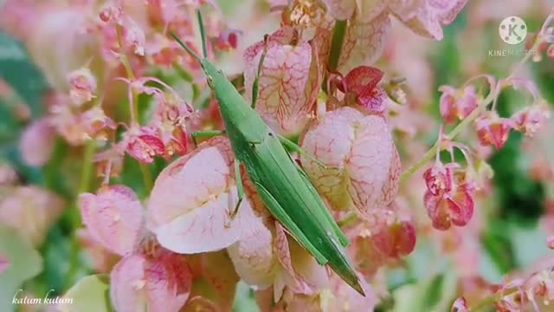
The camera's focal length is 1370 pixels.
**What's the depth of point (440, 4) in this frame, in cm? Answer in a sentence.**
From the look of it, point (440, 4) is 17.7 cm from the camera.

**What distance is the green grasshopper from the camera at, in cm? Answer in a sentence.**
Relative to the camera, the green grasshopper sits at a depth of 17.0 cm.

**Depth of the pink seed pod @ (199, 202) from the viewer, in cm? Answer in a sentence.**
The pink seed pod @ (199, 202) appears at a camera distance of 17.0 cm.

